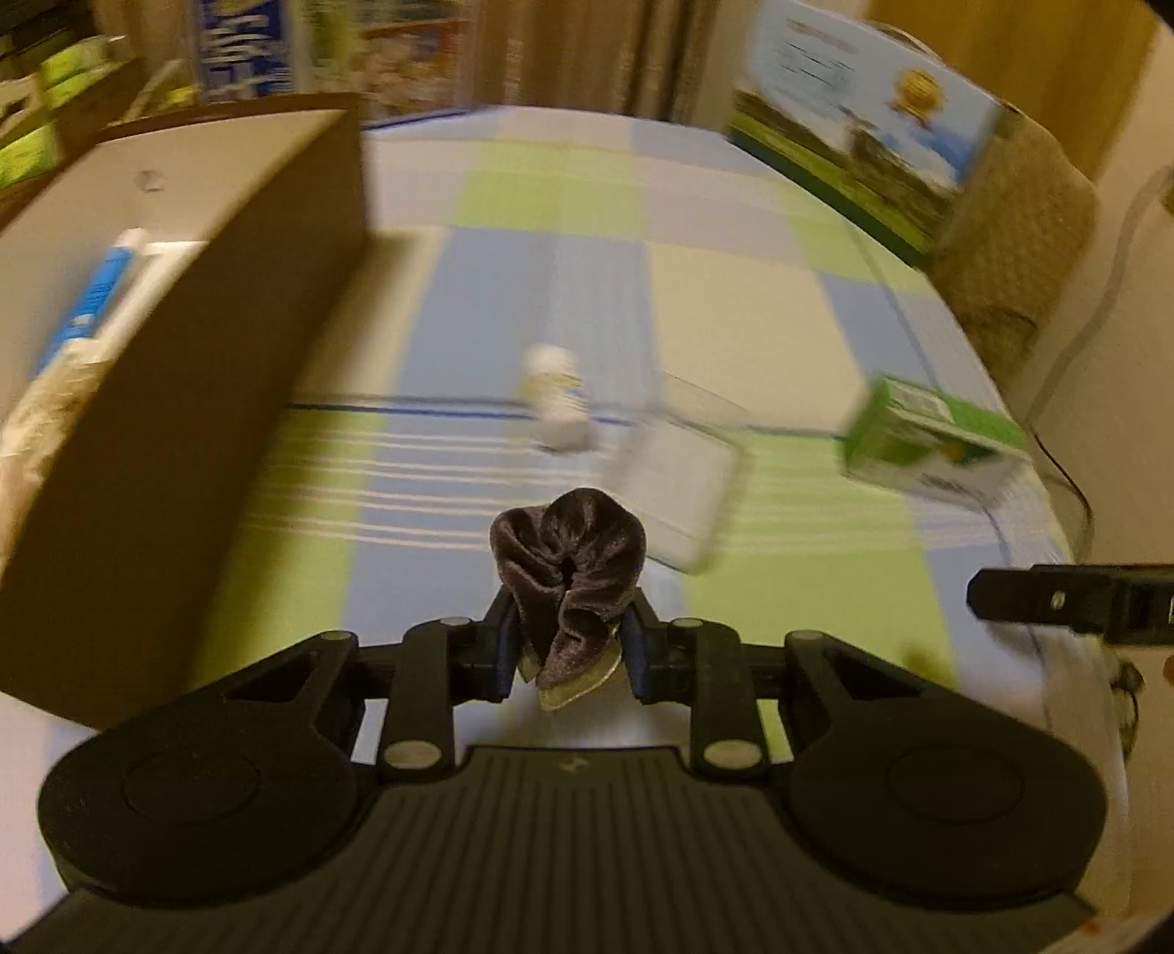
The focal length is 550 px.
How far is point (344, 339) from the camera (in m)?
0.291
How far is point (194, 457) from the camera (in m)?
0.173
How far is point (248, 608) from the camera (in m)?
0.197
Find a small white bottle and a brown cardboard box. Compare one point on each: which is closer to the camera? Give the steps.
Small white bottle: pixel (556, 401), depth ≈ 25.4 cm
Brown cardboard box: pixel (191, 412), depth ≈ 16.7 cm
Compare the depths: 16.7 < 25.4
Answer: brown cardboard box
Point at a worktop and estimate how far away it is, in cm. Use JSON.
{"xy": [514, 243], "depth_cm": 36.1}
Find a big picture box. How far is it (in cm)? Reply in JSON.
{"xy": [859, 140], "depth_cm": 41.0}
